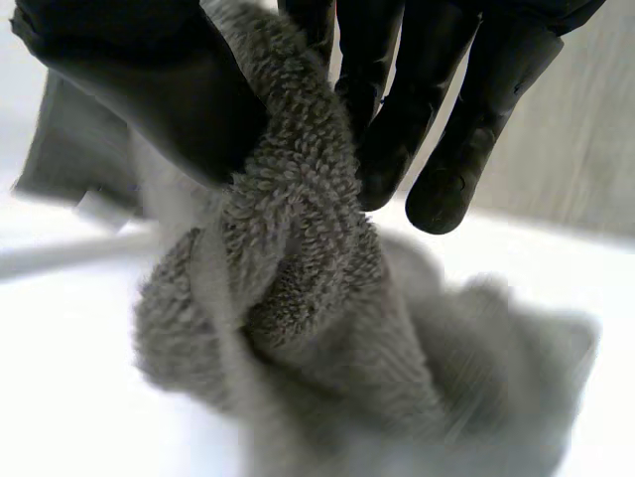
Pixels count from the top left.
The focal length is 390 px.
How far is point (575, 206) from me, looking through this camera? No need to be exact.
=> 61 centimetres
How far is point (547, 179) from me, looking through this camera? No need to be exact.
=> 63 centimetres
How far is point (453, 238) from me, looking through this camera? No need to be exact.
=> 57 centimetres
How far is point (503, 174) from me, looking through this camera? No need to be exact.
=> 67 centimetres
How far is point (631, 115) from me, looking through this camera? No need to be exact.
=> 54 centimetres
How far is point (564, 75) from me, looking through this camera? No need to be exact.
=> 58 centimetres
